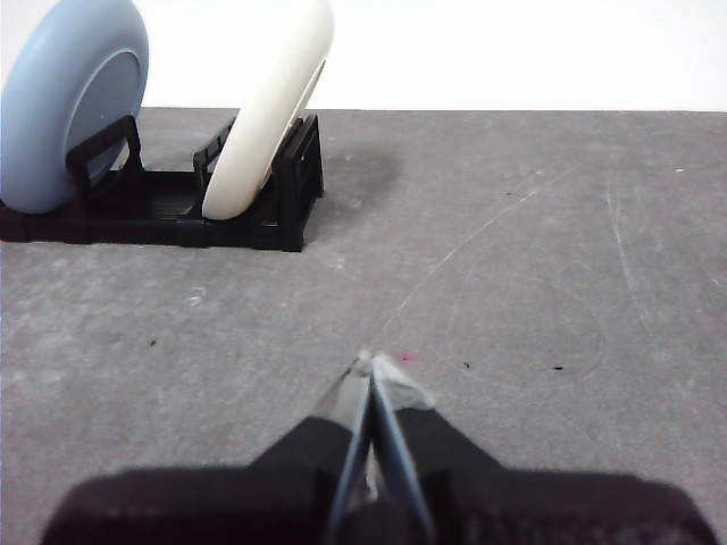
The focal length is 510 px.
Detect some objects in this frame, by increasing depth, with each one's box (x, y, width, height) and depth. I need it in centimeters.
- white plate: [202, 0, 132, 220], 32.9 cm
- light blue plate: [0, 0, 149, 213], 36.5 cm
- black plastic dish rack: [0, 115, 323, 137], 48.4 cm

